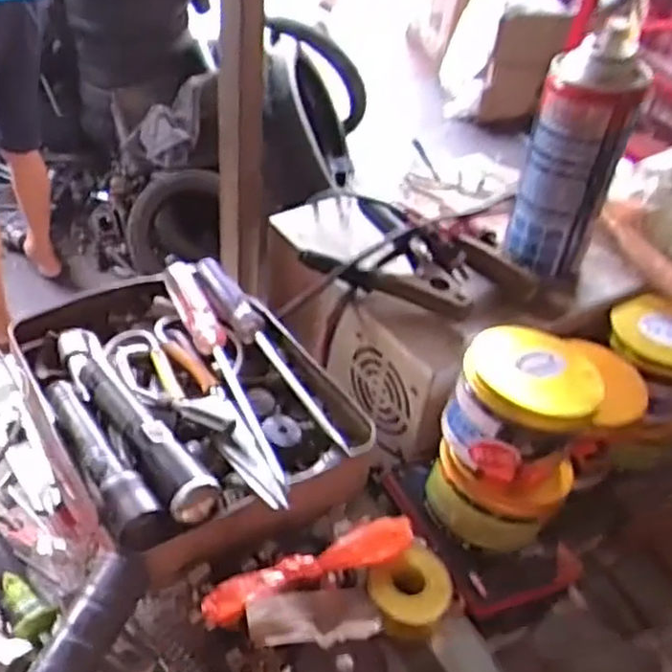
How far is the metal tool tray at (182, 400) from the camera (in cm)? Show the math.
Edge pixels: (78, 530), (360, 406)
Physical size ≈ 22.8 cm
Size in pixels = sqrt((360 - 78)^2 + (530 - 406)^2) = 308 px
Focal length ≈ 710 px
Depth = focal length * physical size / size in pixels = 710 * 22.8 / 308 = 52.6 cm
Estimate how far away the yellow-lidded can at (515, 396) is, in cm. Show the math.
Edge pixels: (450, 398), (604, 398)
Physical size ≈ 10.0 cm
Size in pixels = 604 - 450 = 154 px
Depth = focal length * physical size / size in pixels = 710 * 10.0 / 154 = 46.1 cm
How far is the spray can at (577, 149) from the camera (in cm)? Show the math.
Edge pixels: (626, 14), (525, 270)
Physical size ≈ 20.3 cm
Size in pixels = sqrt((626 - 525)^2 + (270 - 14)^2) = 275 px
Depth = focal length * physical size / size in pixels = 710 * 20.3 / 275 = 52.4 cm
